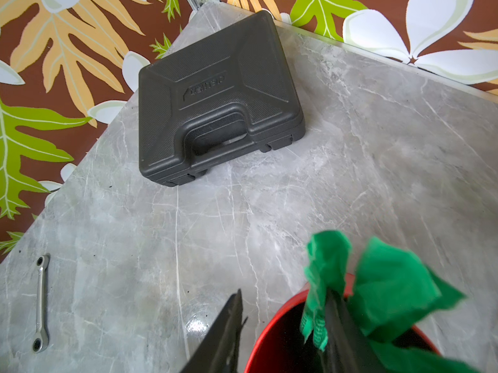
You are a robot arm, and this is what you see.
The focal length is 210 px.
What's the black case's width?
[a] 109 millimetres [b] 225 millimetres
=> [b]
Depth of the black case from the viewer?
[a] 282 millimetres [b] 559 millimetres
=> [a]
